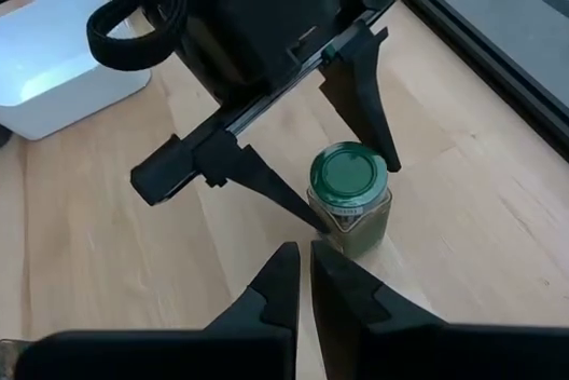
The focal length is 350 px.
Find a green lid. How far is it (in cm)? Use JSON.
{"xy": [348, 174], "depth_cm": 20.1}
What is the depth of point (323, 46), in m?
0.19
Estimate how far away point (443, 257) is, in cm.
27.1
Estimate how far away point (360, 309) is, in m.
0.07
